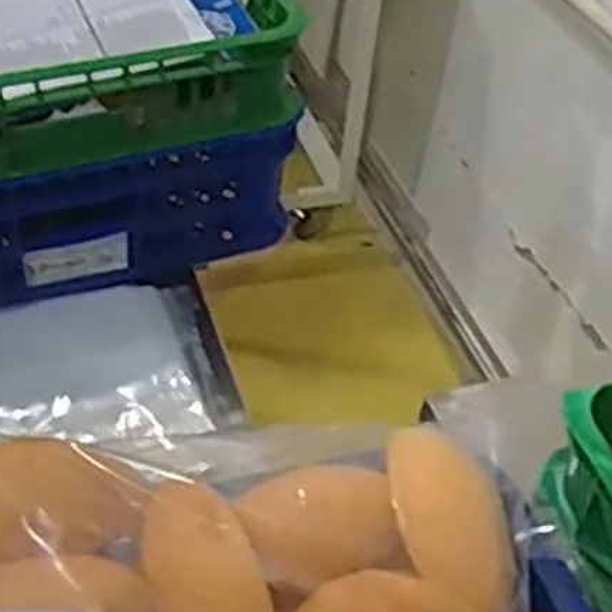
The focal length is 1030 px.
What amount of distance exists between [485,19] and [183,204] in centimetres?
130.5

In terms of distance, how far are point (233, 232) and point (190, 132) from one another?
0.129m

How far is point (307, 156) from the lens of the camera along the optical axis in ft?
7.571

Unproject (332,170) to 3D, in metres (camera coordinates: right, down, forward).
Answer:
(0.060, -0.307, 2.310)

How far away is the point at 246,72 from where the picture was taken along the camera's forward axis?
826 mm

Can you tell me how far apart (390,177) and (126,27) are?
60.41 inches

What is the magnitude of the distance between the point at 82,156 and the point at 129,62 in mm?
99

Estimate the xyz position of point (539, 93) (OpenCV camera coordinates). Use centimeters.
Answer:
(43.1, -39.5, 191.9)

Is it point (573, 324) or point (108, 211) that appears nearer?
point (108, 211)

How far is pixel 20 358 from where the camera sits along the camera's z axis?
80.2 centimetres

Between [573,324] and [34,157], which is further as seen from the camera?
[573,324]

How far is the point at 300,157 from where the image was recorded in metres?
2.306

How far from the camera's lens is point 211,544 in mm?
493

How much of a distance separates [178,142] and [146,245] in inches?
4.29

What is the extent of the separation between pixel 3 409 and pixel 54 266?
0.447 ft

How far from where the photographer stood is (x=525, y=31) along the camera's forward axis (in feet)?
6.290

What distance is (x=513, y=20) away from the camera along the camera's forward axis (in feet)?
6.360

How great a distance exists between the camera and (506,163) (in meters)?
2.047

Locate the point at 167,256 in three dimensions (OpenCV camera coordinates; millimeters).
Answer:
(-125, -45, 922)

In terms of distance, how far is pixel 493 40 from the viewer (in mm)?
2010
